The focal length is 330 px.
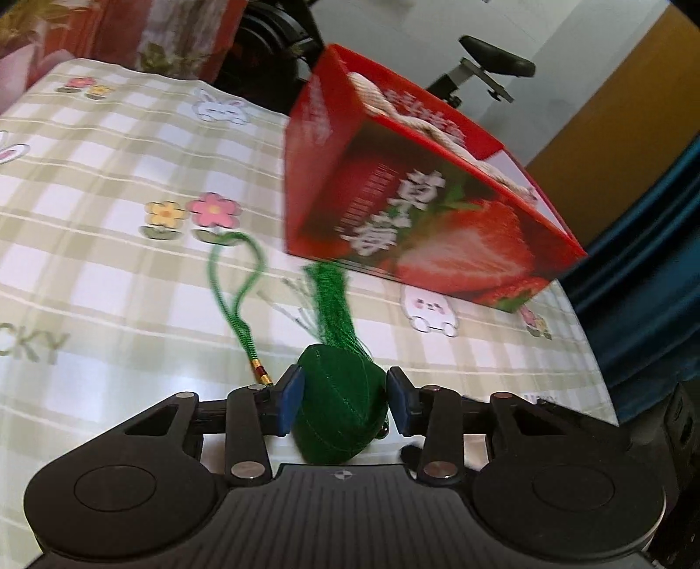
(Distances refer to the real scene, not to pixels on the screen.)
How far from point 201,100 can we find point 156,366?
338 mm

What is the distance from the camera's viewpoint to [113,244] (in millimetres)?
177

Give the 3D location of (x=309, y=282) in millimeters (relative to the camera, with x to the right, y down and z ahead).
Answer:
(-26, -11, 248)

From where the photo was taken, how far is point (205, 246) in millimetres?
218

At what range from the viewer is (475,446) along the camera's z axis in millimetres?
224

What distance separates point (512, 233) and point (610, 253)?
2.568 ft

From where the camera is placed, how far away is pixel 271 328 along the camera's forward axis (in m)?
0.21

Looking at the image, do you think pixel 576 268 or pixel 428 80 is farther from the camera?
pixel 428 80

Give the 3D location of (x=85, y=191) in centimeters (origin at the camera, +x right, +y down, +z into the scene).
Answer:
(-19.7, -8.0, 18.1)

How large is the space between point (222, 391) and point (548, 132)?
101.7cm

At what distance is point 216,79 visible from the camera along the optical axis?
2.708 feet

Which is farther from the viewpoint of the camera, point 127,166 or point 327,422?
point 127,166

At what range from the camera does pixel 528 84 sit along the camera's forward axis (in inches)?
33.69

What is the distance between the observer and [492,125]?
1009 millimetres

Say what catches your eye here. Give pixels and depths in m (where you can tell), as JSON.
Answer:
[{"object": "blue curtain", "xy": [647, 262]}, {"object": "loop cord", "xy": [236, 280]}, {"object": "red strawberry box", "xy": [437, 210], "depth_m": 0.229}, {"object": "tassel", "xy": [330, 301], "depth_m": 0.241}, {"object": "checked tablecloth", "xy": [109, 262], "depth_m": 0.170}, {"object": "green sachet", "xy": [341, 407], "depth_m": 0.134}]

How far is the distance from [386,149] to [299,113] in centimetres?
19.7

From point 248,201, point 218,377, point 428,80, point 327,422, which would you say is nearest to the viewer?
point 327,422

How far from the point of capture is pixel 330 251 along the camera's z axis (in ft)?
0.84
